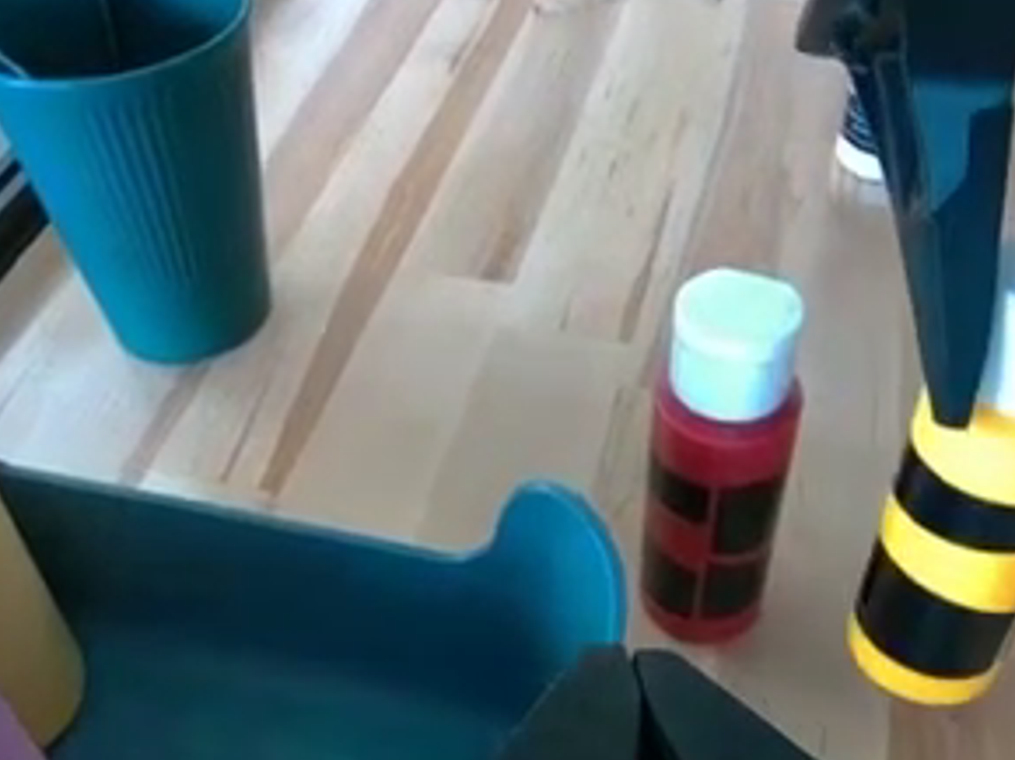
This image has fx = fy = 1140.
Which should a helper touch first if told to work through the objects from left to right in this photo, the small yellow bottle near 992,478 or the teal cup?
The teal cup
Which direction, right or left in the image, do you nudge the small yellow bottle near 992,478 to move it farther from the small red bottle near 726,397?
Right
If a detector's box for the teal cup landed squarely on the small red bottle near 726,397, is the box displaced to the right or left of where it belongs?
Right
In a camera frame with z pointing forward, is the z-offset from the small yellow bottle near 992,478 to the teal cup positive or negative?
Positive
